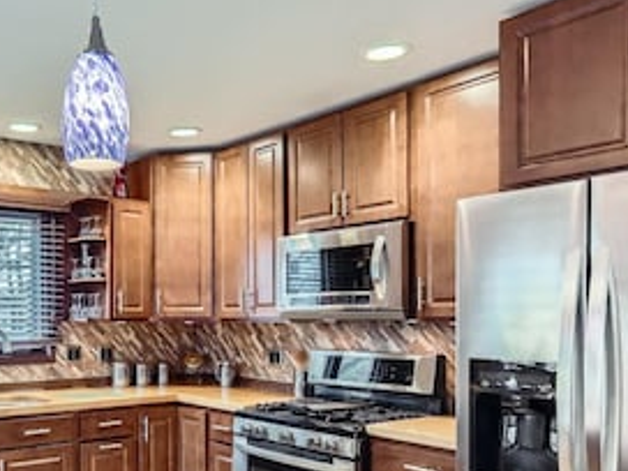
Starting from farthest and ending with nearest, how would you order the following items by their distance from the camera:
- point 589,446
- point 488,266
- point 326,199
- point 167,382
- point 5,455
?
1. point 167,382
2. point 326,199
3. point 5,455
4. point 488,266
5. point 589,446

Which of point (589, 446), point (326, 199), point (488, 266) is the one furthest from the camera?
point (326, 199)

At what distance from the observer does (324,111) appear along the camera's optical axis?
363 centimetres

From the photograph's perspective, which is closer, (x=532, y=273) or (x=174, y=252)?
(x=532, y=273)

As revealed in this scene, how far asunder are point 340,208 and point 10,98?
5.58ft

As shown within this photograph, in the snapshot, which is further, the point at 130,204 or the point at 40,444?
the point at 130,204

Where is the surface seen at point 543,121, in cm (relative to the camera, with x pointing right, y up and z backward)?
(71, 36, -253)

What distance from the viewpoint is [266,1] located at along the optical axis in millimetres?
2368

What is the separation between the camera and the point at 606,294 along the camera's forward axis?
2.06 metres

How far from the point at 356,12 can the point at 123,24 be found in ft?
2.67

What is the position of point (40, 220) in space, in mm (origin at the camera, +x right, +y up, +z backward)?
(-1727, 112, -3976)

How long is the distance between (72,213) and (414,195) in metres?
2.14

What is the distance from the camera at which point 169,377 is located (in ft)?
14.6

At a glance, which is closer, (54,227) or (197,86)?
(197,86)

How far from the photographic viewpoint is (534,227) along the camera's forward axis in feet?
7.47

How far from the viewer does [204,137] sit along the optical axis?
401 cm

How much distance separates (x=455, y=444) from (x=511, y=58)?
53.3 inches

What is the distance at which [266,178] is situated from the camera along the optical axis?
12.7 feet

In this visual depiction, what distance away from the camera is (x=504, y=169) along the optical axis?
261 cm

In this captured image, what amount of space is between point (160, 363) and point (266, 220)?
134 cm

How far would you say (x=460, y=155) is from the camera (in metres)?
3.06

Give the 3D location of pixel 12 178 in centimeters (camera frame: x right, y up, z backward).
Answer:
(-183, 36, -381)

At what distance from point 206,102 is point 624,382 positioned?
2191mm
